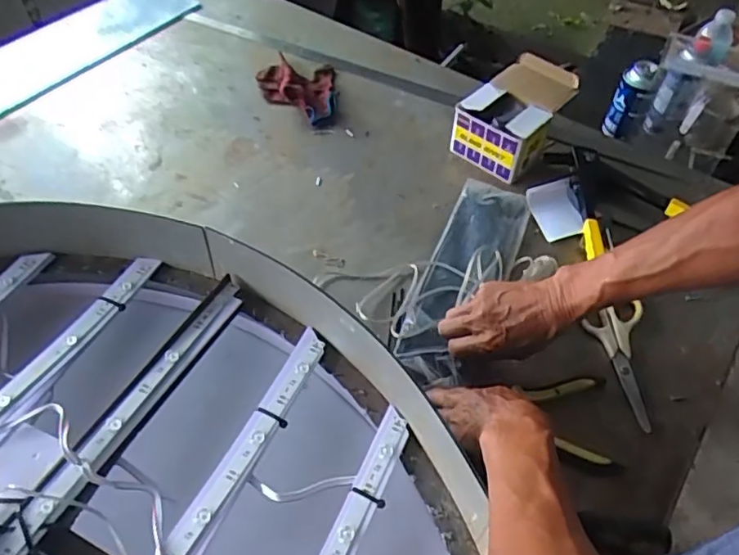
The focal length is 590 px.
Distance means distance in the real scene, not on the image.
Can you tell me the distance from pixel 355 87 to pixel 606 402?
2.163 ft

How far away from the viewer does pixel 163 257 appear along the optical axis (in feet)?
2.10

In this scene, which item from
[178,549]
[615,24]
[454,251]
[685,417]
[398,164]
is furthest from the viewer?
[615,24]

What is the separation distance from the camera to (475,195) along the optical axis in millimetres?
836

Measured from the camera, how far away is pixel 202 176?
0.85 m

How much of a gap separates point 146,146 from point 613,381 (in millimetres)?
722

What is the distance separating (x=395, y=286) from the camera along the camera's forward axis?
0.74 metres

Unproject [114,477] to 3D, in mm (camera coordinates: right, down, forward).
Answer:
(-210, 165, 490)

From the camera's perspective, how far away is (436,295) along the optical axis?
28.58 inches

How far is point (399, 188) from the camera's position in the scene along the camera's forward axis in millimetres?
857

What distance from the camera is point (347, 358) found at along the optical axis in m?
0.57

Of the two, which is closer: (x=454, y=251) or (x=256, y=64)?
(x=454, y=251)

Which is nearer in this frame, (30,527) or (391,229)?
(30,527)

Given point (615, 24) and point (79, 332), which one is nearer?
point (79, 332)

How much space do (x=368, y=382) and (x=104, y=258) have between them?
328mm

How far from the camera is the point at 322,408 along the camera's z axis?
642mm

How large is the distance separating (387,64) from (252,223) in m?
0.40

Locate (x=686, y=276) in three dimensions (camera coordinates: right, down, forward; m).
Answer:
(0.280, -0.001, 0.524)

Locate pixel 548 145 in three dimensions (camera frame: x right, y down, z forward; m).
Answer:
(0.277, -0.204, 0.917)

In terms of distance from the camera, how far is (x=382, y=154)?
2.910 ft

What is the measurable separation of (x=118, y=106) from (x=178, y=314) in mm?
434

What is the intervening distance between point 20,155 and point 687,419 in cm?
93.8

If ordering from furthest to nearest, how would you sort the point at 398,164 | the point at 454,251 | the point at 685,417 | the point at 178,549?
1. the point at 398,164
2. the point at 454,251
3. the point at 685,417
4. the point at 178,549
